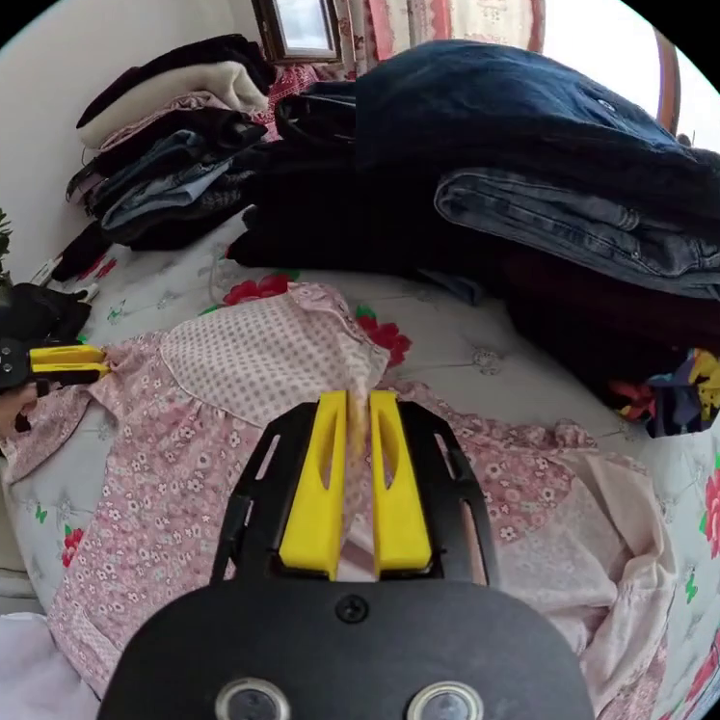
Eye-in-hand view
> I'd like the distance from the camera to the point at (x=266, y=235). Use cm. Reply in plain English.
Measured from the camera, the point at (x=266, y=235) is 33.7 cm away.
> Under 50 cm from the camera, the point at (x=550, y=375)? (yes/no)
yes
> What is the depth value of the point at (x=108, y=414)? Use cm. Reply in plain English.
The range from the camera to the point at (x=108, y=414) is 24.8 cm.
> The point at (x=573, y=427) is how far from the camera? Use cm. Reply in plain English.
The depth of the point at (x=573, y=427) is 20.2 cm.
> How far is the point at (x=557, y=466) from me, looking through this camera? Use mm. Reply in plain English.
The camera sees the point at (x=557, y=466) at a depth of 180 mm.
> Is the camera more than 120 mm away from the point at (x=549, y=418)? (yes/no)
yes
